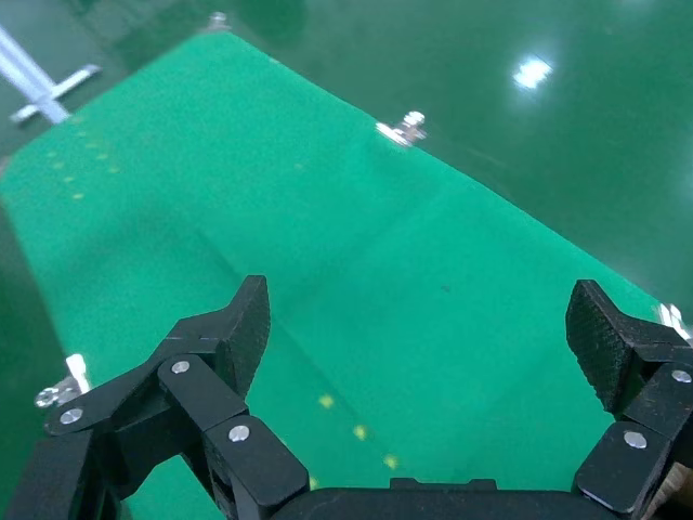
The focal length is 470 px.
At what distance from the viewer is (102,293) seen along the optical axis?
2.741 feet

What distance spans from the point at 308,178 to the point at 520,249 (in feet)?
1.223

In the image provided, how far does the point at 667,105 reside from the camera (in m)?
0.617

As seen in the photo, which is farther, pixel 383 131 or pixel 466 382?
pixel 383 131

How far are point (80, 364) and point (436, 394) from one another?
1.858ft

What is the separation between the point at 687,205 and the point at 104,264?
35.66 inches

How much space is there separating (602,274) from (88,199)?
0.941 meters

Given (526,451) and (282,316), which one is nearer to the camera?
(526,451)

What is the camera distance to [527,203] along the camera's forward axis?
0.624 metres

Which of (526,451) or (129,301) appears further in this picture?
(129,301)

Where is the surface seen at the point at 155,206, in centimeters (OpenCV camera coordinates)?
(-34.6, -9.8, 90.0)

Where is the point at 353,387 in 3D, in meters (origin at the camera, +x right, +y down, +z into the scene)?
(0.010, 0.156, 0.578)

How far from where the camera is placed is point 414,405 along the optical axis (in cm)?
54.2

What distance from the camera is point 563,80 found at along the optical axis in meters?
0.707

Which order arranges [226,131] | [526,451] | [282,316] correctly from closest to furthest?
[526,451] < [282,316] < [226,131]

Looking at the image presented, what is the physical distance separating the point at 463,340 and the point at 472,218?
0.582 ft

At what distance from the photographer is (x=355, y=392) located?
574 mm

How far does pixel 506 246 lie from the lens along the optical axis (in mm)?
600

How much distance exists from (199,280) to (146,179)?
0.302m

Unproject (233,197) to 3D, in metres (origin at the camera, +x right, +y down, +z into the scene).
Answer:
(-0.192, -0.107, 0.838)

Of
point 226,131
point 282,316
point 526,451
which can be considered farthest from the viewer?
point 226,131

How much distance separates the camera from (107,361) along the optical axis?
2.472 ft

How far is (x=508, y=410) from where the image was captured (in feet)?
1.645
